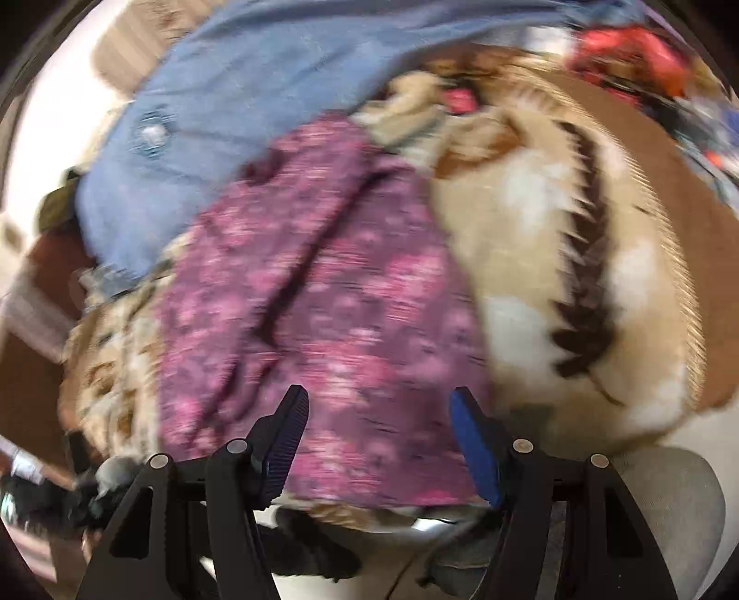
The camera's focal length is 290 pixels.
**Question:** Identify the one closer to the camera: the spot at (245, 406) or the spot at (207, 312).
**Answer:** the spot at (245, 406)

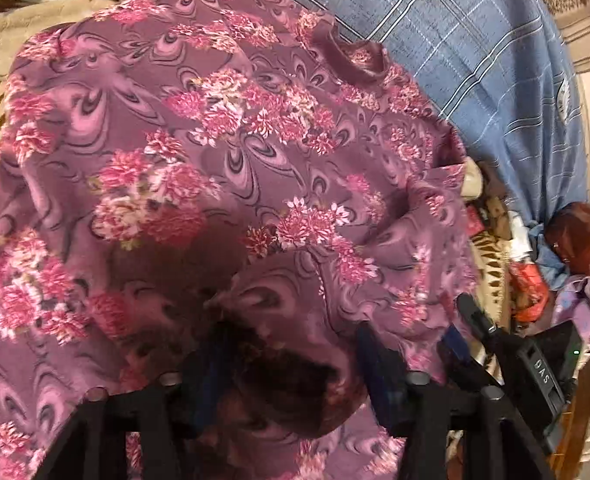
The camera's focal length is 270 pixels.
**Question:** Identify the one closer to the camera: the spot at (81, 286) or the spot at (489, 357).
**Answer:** the spot at (81, 286)

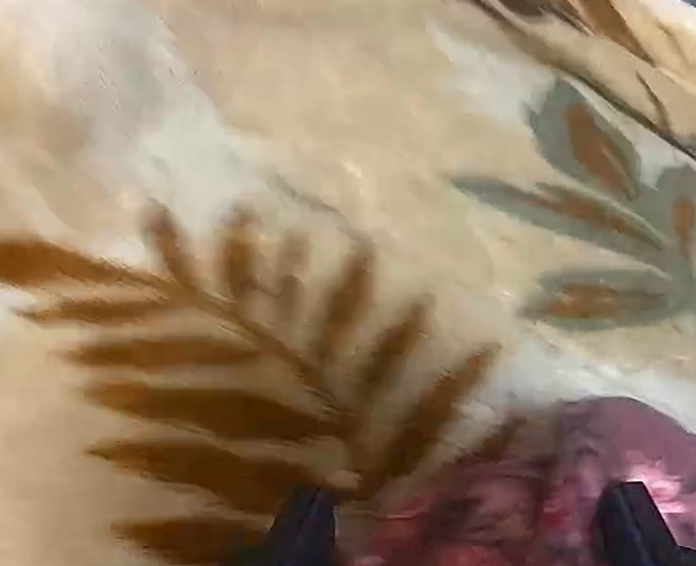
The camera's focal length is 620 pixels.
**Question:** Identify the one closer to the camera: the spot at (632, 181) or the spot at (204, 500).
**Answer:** the spot at (204, 500)

